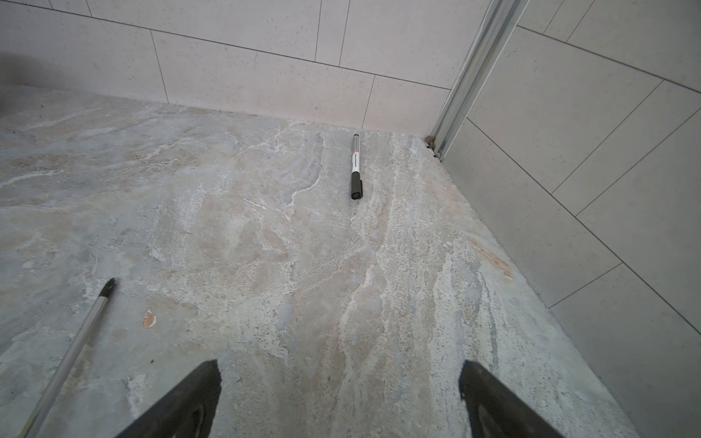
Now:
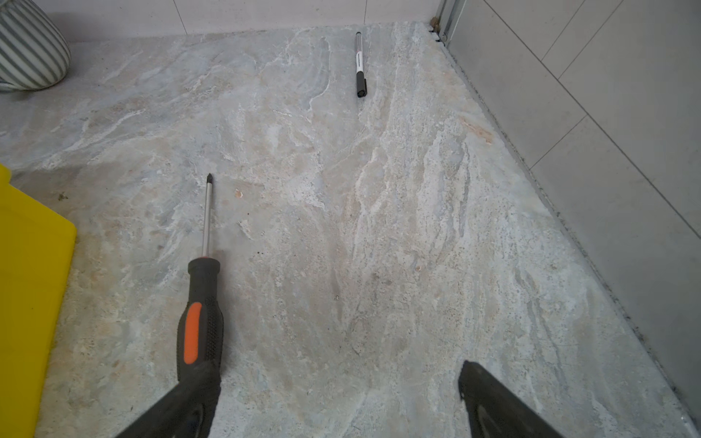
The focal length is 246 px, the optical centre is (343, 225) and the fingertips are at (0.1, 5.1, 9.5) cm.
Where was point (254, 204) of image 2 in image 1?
[170, 342]
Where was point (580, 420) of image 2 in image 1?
out of view
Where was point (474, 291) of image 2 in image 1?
out of view
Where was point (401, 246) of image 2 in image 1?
out of view
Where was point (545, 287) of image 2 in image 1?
out of view
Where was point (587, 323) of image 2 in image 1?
out of view
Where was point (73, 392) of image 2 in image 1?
out of view
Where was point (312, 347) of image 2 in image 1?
out of view
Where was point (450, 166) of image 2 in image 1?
[468, 305]
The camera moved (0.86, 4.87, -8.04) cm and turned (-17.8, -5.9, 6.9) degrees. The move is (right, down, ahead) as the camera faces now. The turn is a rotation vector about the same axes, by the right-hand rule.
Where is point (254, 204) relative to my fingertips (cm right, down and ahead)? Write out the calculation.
In image 1: (170, 342)
Lens distortion: small, but non-square pixels can throw off triangulation
Depth by eye ≈ 25.7 cm
Right of the camera ≈ -9.3 cm
Down from the camera ≈ -2.0 cm
From the fingertips = (right, down, depth) − fingertips = (-9.3, -2.0, 25.7) − (0.1, 5.1, 9.5) = (-9.4, -7.1, 16.2) cm
Would the fingertips close on that exact spot? no
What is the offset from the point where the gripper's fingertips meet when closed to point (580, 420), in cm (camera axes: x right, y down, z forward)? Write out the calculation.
In image 1: out of view, so can't triangulate
Depth by eye ≈ 18.6 cm
Right of the camera ≈ 18.0 cm
Down from the camera ≈ 13.8 cm
From the fingertips = (right, down, depth) − fingertips = (18.0, 13.8, 18.6) − (0.1, 5.1, 9.5) = (17.9, 8.7, 9.1) cm
Would the fingertips close on that exact spot? no
